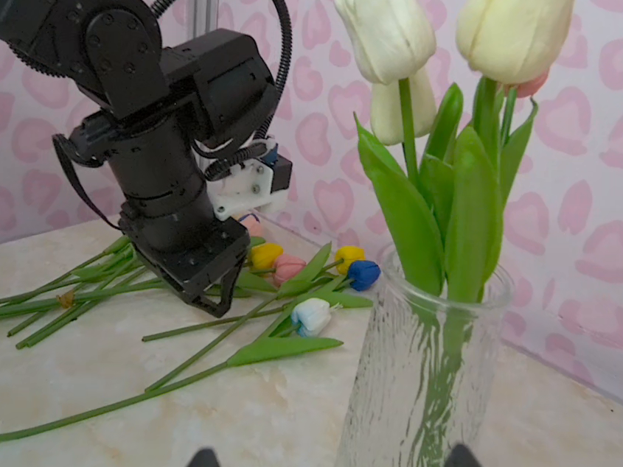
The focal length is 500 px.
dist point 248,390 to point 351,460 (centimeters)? Approximately 18.6 cm.
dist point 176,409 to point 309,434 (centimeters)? Approximately 11.0 cm.
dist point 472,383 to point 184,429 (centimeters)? Approximately 25.2 cm.
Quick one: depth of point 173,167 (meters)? It's roughly 0.341 m from the lens.
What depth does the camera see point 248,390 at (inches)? Depth: 17.8 in.
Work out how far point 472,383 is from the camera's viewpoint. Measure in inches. 9.5 in from the camera.
